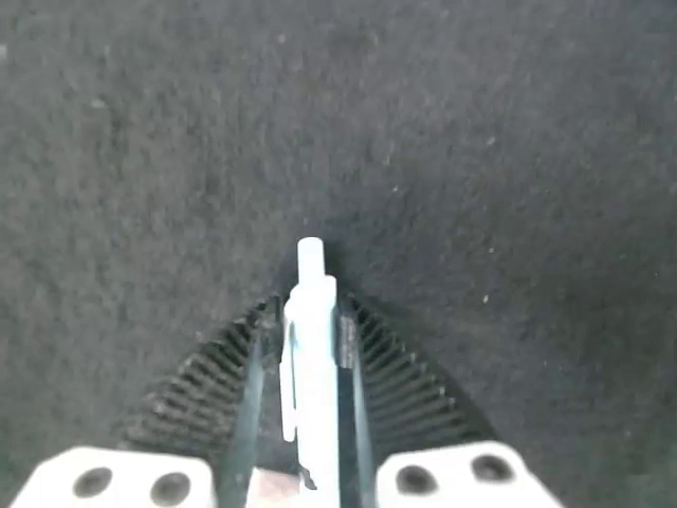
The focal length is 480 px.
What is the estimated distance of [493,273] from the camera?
0.398 ft

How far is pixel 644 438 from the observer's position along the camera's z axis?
138 mm

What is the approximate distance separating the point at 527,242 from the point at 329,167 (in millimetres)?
52

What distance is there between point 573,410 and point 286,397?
8.1 cm

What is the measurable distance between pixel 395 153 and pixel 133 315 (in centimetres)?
8.0

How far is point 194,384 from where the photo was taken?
9.4 centimetres

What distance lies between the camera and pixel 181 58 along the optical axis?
4.13 inches

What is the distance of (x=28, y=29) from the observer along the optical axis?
10.3 cm

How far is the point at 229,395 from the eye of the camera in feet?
0.304

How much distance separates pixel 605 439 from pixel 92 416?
14.9 cm

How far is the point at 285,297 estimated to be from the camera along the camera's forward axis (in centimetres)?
12.3

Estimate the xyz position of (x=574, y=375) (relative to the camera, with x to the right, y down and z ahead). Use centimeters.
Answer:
(6.6, 3.4, 13.1)

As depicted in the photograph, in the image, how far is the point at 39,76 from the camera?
10.7 cm

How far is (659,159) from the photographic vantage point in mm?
110

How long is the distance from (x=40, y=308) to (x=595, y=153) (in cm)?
14.4

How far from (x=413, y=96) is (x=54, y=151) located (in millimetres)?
84

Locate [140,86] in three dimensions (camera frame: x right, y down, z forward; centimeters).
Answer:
(-4.3, -3.7, 10.7)

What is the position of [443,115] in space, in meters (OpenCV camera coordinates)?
(0.025, -0.030, 0.108)

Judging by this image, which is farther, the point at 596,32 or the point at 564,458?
the point at 564,458

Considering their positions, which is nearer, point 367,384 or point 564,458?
point 367,384
